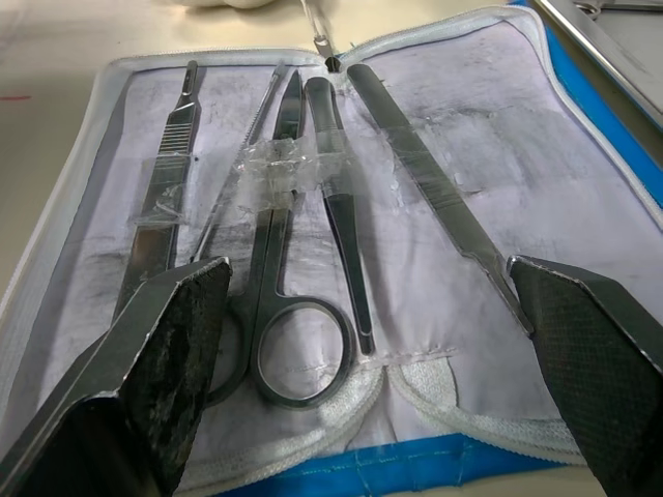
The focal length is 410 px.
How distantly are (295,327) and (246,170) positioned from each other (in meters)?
0.05

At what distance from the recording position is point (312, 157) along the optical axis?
0.413 feet

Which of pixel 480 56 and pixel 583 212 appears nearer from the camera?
pixel 583 212

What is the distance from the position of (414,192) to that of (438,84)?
5.3 cm

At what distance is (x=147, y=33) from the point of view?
0.619ft

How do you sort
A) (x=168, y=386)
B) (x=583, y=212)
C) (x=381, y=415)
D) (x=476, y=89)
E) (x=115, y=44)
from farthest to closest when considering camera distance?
(x=115, y=44)
(x=476, y=89)
(x=583, y=212)
(x=381, y=415)
(x=168, y=386)

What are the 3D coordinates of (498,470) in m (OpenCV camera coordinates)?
(0.031, 0.041, 0.074)

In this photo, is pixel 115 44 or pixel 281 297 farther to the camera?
pixel 115 44

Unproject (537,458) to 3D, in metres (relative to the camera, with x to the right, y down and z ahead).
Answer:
(0.038, 0.040, 0.075)

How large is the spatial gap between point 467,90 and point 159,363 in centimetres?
13.0

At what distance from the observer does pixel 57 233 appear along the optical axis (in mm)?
109

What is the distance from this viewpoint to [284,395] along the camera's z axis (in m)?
0.09

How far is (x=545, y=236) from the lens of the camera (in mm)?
110

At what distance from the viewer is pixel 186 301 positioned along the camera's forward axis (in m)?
0.07

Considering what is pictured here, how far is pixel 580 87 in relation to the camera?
136mm

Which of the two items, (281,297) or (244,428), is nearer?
(244,428)

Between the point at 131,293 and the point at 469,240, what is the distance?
0.284 ft

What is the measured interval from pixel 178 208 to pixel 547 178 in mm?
105

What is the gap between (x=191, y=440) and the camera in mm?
69

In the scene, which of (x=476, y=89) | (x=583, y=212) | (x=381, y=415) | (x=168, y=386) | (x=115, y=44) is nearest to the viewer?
(x=168, y=386)

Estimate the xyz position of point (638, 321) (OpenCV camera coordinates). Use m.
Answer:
(0.048, 0.012, 0.062)

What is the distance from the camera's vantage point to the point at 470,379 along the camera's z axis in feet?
0.29

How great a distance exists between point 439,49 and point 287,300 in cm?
11.7
